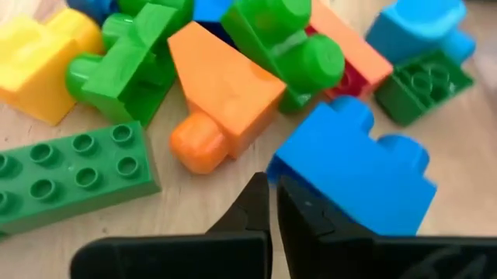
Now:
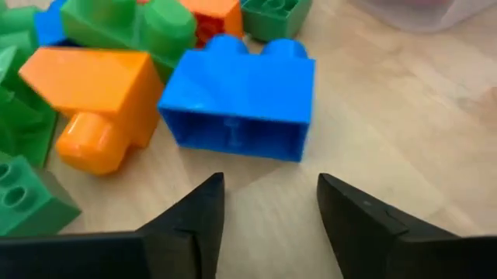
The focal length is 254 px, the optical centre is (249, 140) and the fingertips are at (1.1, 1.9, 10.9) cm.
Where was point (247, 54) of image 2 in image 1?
[370, 134]
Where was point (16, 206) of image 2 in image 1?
[125, 175]
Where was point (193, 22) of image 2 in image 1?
[341, 75]
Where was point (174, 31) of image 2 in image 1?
[320, 78]
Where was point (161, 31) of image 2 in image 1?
[309, 73]
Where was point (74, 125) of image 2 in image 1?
[193, 125]
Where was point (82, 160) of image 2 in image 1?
[186, 159]
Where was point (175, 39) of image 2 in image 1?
[316, 84]
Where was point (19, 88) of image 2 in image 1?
[160, 53]
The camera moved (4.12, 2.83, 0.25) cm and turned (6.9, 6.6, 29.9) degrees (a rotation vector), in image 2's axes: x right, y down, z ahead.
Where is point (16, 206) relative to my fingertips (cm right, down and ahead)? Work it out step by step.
In image 1: (125, 175)
Lens distortion: small
With the camera's turn undone = (125, 175) rotated by (-6.9, -6.6, -29.9) degrees = (129, 280)
Disparity in x = 129 - 16 = 113 px
Pixels from centre = 129 - 249 = -120 px
Depth = (focal length · move right - pixels from centre · move ahead) / disparity = (254 · 4.12 - (-120) · 0.25) / 113 = (1046.48 - (-30)) / 113 = 1076.48 / 113 = 9.5 cm
Right of the camera = (x - centre x) · depth / focal length = (16 - 249) · 9.5 / 254 = -8.7 cm
Down from the camera = (y - centre y) · depth / focal length = (206 - 140) · 9.5 / 254 = 2.5 cm
Offset = (right, down, depth) - fingertips = (-8.7, 2.5, 9.5) - (1.1, 1.9, 10.9) = (-9.8, 0.6, -1.4) cm
Would the fingertips close on that exact spot? no
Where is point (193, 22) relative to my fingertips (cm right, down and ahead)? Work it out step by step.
In image 1: (341, 75)
Lens distortion: small
With the camera's turn undone = (341, 75) rotated by (-6.9, -6.6, -29.9) degrees = (274, 79)
Disparity in x = 274 - 193 = 81 px
Pixels from centre = 274 - 249 = 25 px
Depth = (focal length · move right - pixels from centre · move ahead) / disparity = (254 · 4.12 - 25 · 0.25) / 81 = (1046.48 - 6.25) / 81 = 1040.23 / 81 = 12.8 cm
Right of the camera = (x - centre x) · depth / focal length = (193 - 249) · 12.8 / 254 = -2.8 cm
Down from the camera = (y - centre y) · depth / focal length = (22 - 140) · 12.8 / 254 = -5.9 cm
Offset = (right, down, depth) - fingertips = (-2.8, -5.9, 12.8) - (1.1, 1.9, 10.9) = (-3.9, -7.8, 1.9) cm
Would the fingertips close on that exact spot? no
